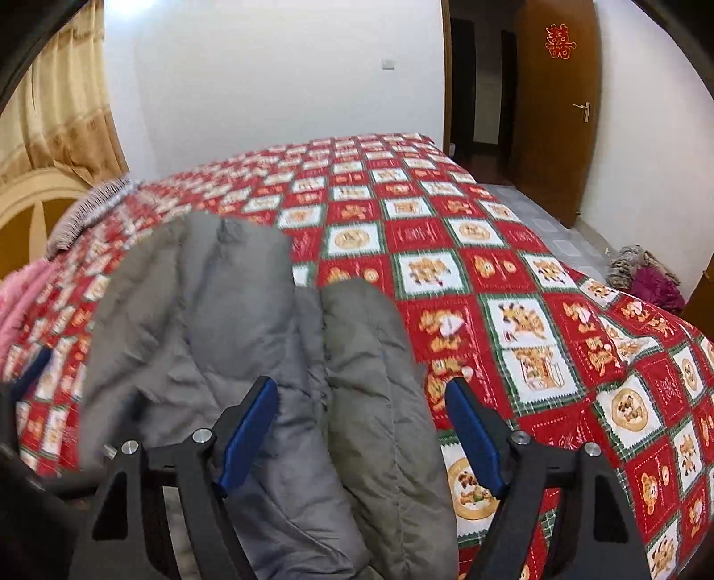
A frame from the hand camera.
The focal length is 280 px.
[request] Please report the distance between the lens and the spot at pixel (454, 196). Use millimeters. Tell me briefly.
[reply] The spot at pixel (454, 196) lies at roughly 493 millimeters from the camera.
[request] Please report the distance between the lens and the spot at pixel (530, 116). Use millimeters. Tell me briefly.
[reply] The spot at pixel (530, 116) lies at roughly 1603 millimeters from the camera.
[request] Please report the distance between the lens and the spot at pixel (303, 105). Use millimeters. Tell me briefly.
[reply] The spot at pixel (303, 105) lies at roughly 1586 millimeters from the camera.
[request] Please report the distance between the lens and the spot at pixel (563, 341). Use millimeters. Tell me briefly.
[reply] The spot at pixel (563, 341) lies at roughly 235 millimeters from the camera.
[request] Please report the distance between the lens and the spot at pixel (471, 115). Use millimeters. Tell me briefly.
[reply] The spot at pixel (471, 115) lies at roughly 2833 millimeters from the camera.
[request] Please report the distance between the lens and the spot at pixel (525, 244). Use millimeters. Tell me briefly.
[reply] The spot at pixel (525, 244) lies at roughly 370 millimeters from the camera.
